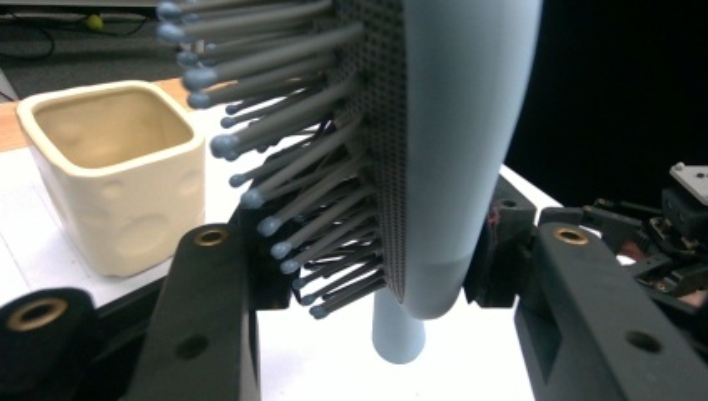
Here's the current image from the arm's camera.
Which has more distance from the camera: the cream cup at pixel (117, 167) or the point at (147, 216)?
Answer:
The point at (147, 216).
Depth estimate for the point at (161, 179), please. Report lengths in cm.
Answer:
21.9 cm.
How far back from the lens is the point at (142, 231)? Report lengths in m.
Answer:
0.235 m.
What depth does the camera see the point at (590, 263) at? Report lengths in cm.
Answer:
6.9 cm.
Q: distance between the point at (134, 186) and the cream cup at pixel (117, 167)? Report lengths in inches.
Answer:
0.6 in.
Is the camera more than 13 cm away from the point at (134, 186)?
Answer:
Yes.
